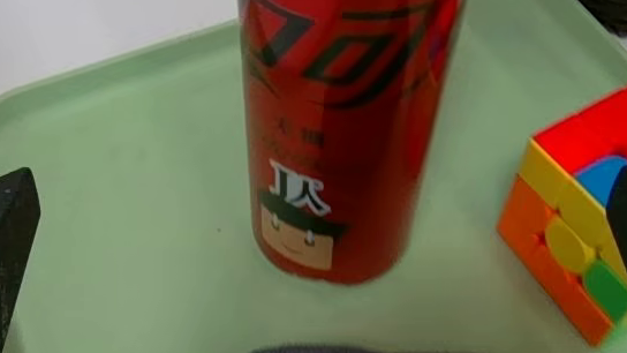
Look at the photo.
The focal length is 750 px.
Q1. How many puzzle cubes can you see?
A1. Just one.

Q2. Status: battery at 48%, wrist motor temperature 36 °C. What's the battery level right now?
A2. The battery is at 48%.

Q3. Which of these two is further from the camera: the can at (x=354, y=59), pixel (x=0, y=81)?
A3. Pixel (x=0, y=81).

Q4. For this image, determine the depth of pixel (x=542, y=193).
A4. 24.0 centimeters.

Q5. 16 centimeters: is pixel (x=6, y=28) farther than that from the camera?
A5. Yes.

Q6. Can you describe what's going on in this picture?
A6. A red can with Chinese characters and a cartoon face near its base is in a pale green tray. A colorful puzzle cube is at the right, partly cut off by the edge of the view. Dark shapes, probably parts of the gripper, show at the left and right edges.

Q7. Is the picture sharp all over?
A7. No, it's somewhat blurry, and the printing on the upper part of the can looks smeared.

